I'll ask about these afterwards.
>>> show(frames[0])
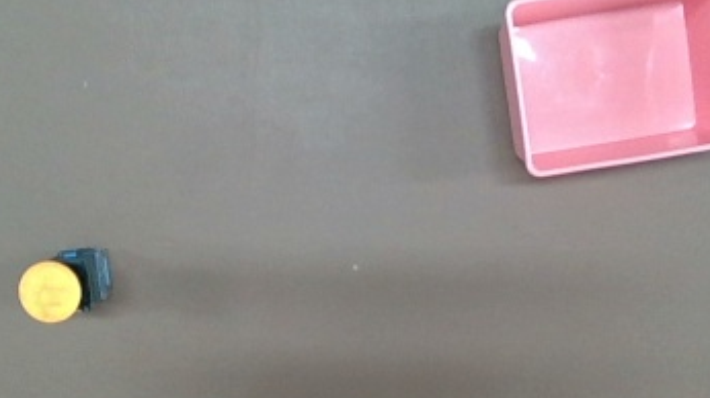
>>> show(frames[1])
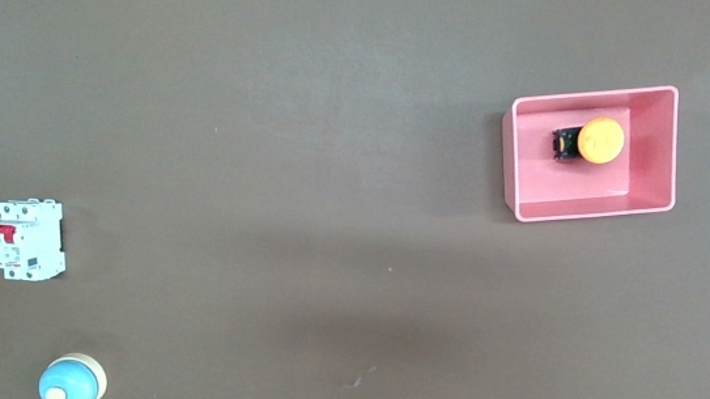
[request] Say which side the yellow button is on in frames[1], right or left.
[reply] right
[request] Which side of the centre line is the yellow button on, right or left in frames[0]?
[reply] left
